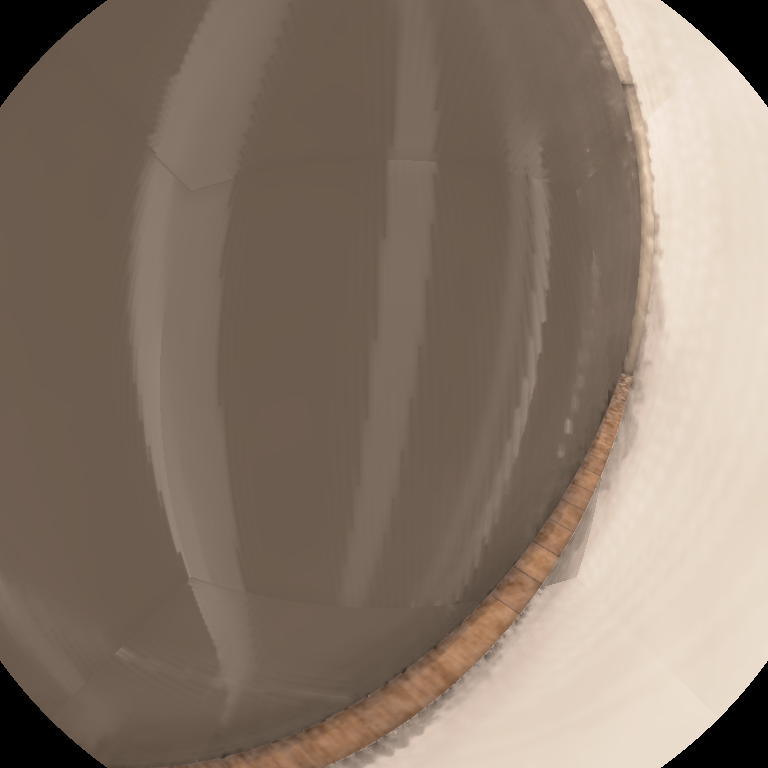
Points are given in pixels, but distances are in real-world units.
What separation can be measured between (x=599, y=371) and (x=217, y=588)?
2.432ft

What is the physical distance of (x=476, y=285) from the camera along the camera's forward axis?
118 millimetres

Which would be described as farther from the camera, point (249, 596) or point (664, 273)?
point (664, 273)

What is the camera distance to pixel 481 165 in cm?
9.6

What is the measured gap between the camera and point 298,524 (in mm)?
95

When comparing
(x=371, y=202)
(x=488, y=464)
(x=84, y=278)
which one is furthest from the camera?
(x=488, y=464)

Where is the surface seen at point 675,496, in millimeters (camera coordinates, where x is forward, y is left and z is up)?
(90, -163, -63)

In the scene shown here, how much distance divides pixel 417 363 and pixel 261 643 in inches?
6.92

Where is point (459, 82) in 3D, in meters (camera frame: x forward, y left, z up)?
(0.071, -0.033, 0.132)

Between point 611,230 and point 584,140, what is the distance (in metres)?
0.232

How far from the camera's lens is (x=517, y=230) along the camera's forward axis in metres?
0.128

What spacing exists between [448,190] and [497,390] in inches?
4.55

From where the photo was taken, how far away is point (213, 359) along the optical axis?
0.061m

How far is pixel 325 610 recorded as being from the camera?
0.128 meters

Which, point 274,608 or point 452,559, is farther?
point 452,559

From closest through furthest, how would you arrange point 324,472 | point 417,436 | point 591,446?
point 324,472, point 417,436, point 591,446

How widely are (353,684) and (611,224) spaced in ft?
2.866

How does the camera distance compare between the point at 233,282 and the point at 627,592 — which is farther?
the point at 627,592

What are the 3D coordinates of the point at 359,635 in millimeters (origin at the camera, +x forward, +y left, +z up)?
(176, 21, -215)

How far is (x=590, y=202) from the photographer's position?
219mm

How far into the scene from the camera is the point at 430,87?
66 millimetres

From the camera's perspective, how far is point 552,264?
172 mm

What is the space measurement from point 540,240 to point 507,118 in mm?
81
